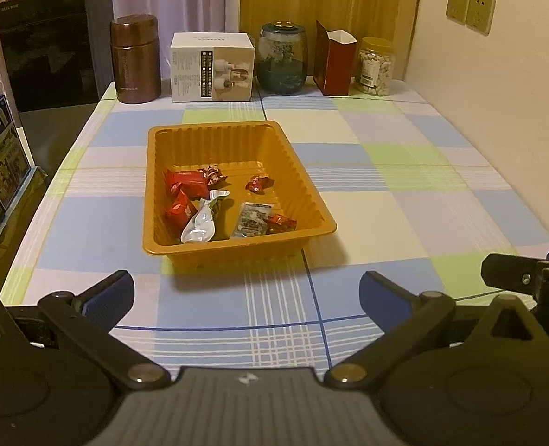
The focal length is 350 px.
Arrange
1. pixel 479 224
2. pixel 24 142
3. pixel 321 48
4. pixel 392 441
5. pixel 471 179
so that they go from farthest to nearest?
pixel 24 142, pixel 321 48, pixel 471 179, pixel 479 224, pixel 392 441

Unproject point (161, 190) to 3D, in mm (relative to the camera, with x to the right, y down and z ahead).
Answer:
(-148, -41, 439)

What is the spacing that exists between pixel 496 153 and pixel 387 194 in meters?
0.320

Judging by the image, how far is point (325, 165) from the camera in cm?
58.6

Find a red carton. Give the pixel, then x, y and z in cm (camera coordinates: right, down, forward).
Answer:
[334,59], at (14.6, -37.6, 73.4)

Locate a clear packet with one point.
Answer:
(252, 219)

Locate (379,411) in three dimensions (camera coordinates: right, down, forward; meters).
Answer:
(0.019, 0.034, 0.054)

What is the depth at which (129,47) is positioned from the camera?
62.5 cm

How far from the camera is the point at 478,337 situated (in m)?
0.069

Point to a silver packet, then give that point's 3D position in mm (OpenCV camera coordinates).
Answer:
(201, 223), at (-90, 1, 424)

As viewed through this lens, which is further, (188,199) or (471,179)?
(471,179)

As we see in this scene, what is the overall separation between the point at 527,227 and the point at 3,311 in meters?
0.676

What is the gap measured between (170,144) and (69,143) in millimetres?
678

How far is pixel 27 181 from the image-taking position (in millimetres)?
898

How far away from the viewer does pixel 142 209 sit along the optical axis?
47.0cm

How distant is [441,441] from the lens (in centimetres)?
4.3

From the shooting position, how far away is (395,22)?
0.812m

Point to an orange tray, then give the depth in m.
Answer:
(303, 179), 0.453 m

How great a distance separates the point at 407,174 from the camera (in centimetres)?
58.7

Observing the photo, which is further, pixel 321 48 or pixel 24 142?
pixel 24 142

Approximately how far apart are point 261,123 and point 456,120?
0.512 metres

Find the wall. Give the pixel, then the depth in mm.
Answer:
(535,82), 473 mm

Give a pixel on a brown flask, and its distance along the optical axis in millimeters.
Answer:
(134, 59), 646 millimeters
